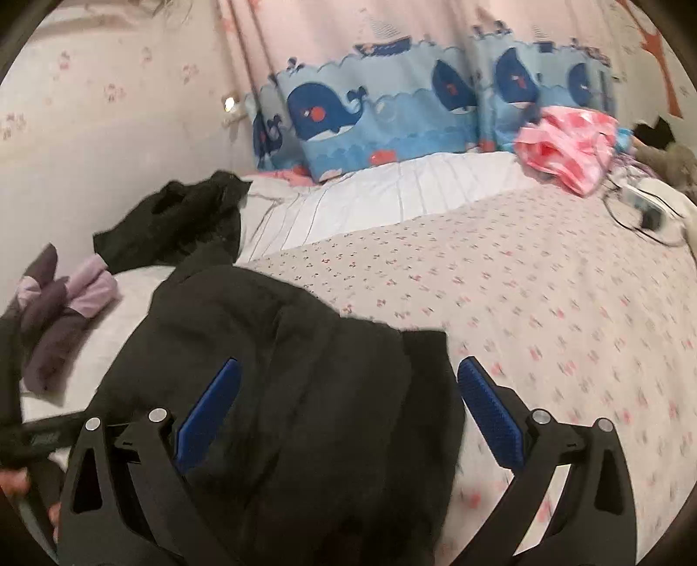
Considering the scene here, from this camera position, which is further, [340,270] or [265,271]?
[265,271]

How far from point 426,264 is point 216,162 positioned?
1167mm

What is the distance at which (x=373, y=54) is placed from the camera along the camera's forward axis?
68.7 cm

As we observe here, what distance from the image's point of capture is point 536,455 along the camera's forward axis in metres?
0.047

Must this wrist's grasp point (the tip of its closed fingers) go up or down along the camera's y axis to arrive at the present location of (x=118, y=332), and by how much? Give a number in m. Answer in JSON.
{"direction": "down", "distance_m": 0.060}

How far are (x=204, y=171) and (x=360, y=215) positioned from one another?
3.167 ft

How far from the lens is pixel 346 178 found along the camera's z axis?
2.888 ft

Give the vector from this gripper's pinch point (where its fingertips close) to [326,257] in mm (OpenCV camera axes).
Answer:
(-41, -87, 410)

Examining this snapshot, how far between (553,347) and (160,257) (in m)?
0.859

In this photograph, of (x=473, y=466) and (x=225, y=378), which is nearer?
(x=225, y=378)

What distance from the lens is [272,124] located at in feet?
2.958

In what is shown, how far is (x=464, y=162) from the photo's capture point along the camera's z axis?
67.0 cm

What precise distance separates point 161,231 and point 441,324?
0.692m

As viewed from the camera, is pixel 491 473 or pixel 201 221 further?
pixel 201 221

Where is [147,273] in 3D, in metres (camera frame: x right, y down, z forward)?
(-0.511, -0.026, 0.549)

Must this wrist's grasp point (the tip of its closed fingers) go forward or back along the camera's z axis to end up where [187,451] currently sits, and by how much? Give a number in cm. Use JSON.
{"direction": "back", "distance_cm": 7.3}

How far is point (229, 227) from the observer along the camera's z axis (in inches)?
28.32

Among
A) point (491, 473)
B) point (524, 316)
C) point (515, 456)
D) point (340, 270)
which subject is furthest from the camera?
point (340, 270)

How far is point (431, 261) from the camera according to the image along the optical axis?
0.414 meters

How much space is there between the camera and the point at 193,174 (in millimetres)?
1114

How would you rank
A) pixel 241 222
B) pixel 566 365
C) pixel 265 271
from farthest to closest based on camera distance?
pixel 241 222
pixel 265 271
pixel 566 365

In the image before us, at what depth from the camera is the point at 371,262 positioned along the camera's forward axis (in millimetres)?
470

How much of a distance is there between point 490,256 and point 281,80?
2.970ft

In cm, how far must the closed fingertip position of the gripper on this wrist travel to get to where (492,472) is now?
15.8

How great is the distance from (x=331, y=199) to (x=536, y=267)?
0.592 m

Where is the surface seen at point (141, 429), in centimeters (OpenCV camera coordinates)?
(-6.2, 4.4, 5.4)

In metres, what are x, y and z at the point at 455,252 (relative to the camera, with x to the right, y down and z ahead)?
(0.176, -0.050, 0.409)
